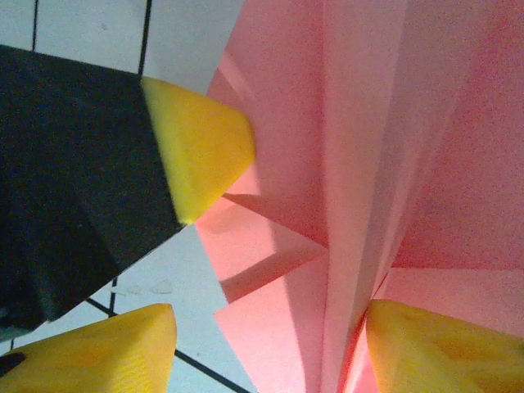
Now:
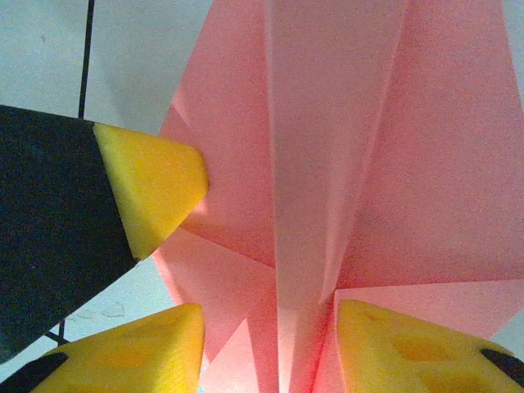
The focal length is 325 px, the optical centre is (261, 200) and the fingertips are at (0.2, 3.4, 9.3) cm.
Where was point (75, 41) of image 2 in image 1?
[135, 32]
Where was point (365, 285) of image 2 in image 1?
[427, 265]
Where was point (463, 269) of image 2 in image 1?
out of view
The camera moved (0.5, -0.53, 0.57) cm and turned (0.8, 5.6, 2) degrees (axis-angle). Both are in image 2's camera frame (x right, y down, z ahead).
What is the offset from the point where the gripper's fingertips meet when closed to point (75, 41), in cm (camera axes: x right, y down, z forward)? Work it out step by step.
Match in image 1: (135, 32)
Lens distortion: small
Without the rotation = (135, 32) rotated by (-0.8, -5.6, -2) degrees = (92, 36)
Disparity in x = 92 - 75 = 17 px
Pixels from centre = 92 - 261 = -169 px
Depth = (focal length · move right - pixels from centre · move ahead) / disparity = (325 · 0.5 - (-169) · 0.57) / 17 = (162.5 - (-96.33)) / 17 = 258.83 / 17 = 15.2 cm
Right of the camera = (x - centre x) · depth / focal length = (75 - 261) · 15.2 / 325 = -8.7 cm
Down from the camera = (y - centre y) · depth / focal length = (41 - 200) · 15.2 / 325 = -7.4 cm
From the fingertips = (right, down, depth) - fingertips = (-8.7, -7.4, 15.2) - (0.2, 3.4, 9.3) = (-8.9, -10.8, 5.9) cm
Between the fingers? no
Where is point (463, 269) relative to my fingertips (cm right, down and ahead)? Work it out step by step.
Match in image 1: out of view, so can't triangulate
Estimated depth ≈ 8.6 cm
Right of the camera = (x - centre x) · depth / focal length = (463 - 261) · 8.6 / 325 = 5.3 cm
Down from the camera = (y - centre y) · depth / focal length = (269 - 200) · 8.6 / 325 = 1.8 cm
From the fingertips = (right, down, depth) - fingertips = (5.3, 1.8, 8.6) - (0.2, 3.4, 9.3) = (5.1, -1.6, -0.7) cm
Between the fingers? no
